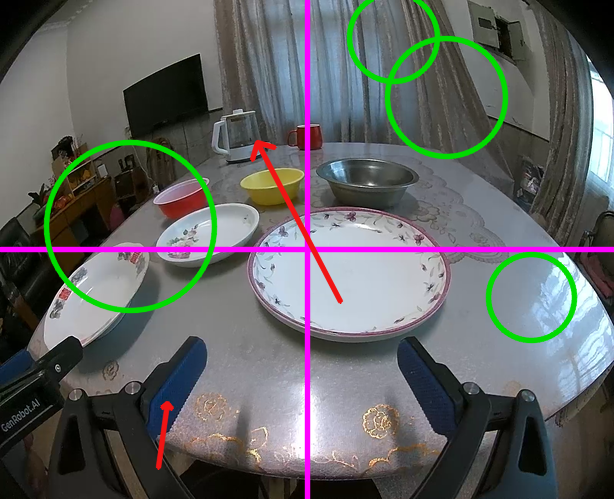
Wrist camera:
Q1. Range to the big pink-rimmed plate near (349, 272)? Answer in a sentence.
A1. The distance between the lens and the big pink-rimmed plate near (349, 272) is 24.6 centimeters.

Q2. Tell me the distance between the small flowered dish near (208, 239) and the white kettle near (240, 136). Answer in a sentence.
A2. The direct distance between the small flowered dish near (208, 239) and the white kettle near (240, 136) works out to 52.0 centimeters.

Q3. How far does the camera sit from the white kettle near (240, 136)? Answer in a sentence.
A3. The white kettle near (240, 136) is at a depth of 66.5 centimeters.

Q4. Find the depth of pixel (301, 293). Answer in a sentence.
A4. From the lens, pixel (301, 293) is about 22.8 centimeters away.

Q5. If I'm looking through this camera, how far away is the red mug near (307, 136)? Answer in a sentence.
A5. The red mug near (307, 136) is at a depth of 71.0 centimeters.

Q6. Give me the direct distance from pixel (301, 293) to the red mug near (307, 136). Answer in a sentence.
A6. Measured point to point, pixel (301, 293) and the red mug near (307, 136) are 67.4 centimeters apart.

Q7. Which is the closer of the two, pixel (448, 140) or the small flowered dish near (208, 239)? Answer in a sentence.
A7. Between pixel (448, 140) and the small flowered dish near (208, 239), the one more in the foreground is the small flowered dish near (208, 239).

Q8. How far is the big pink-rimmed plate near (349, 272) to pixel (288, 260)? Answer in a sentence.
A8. The straight-line distance between the big pink-rimmed plate near (349, 272) and pixel (288, 260) is 7.0 centimeters.

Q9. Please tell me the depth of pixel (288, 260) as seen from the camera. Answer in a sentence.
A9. Pixel (288, 260) is at a depth of 26.7 centimeters.

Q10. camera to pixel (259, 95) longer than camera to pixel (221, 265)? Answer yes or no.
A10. Yes.

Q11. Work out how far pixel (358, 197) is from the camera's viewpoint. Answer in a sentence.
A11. The camera is separated from pixel (358, 197) by 33.9 centimeters.

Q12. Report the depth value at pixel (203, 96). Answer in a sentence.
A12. Measured from the camera, pixel (203, 96) is 155.5 centimeters away.

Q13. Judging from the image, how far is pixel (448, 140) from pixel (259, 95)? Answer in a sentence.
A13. A straight line from pixel (448, 140) to pixel (259, 95) would be 154.5 centimeters long.

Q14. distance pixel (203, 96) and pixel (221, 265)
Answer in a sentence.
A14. The Euclidean distance from pixel (203, 96) to pixel (221, 265) measures 213.3 centimeters.

